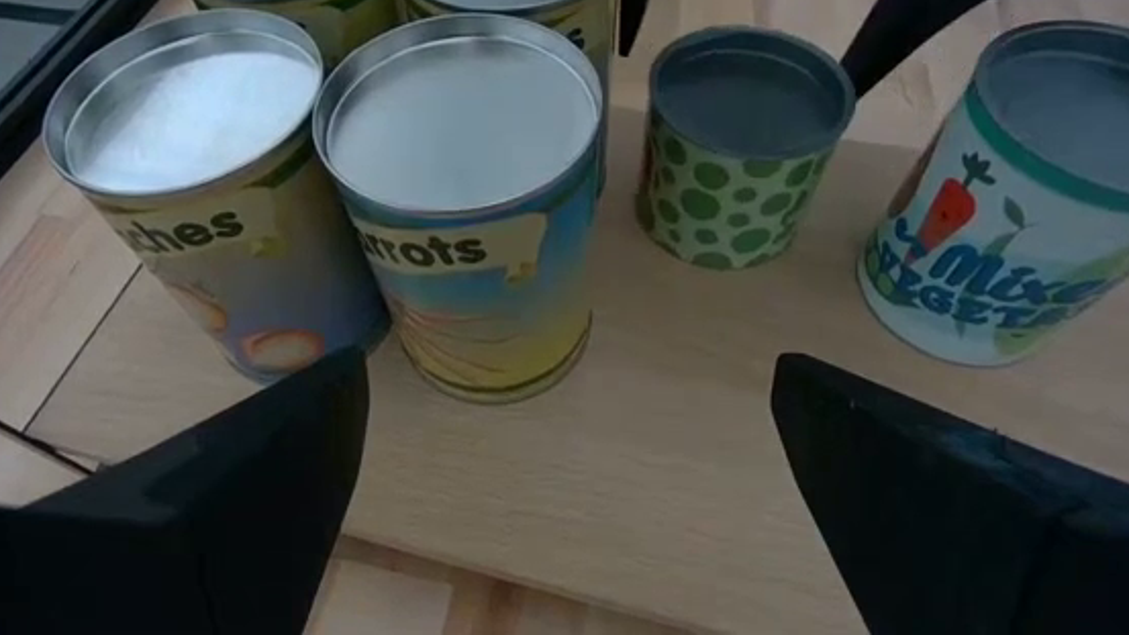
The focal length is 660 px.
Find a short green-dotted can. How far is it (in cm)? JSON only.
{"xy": [746, 148], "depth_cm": 20.8}
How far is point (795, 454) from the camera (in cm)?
10.1
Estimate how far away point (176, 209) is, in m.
0.150
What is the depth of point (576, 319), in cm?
20.3
